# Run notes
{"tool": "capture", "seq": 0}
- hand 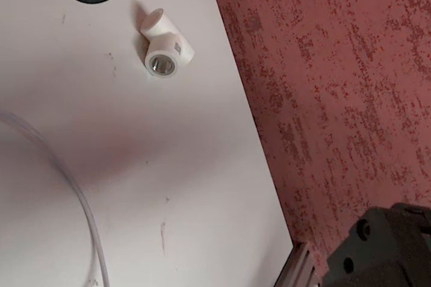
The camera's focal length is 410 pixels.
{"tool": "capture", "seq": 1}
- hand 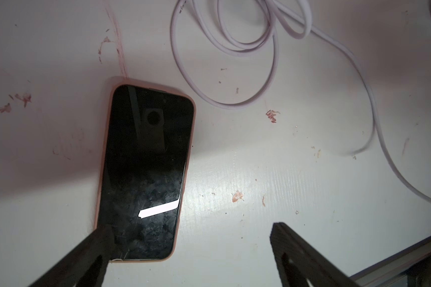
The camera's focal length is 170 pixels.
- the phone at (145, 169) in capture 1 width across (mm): 77
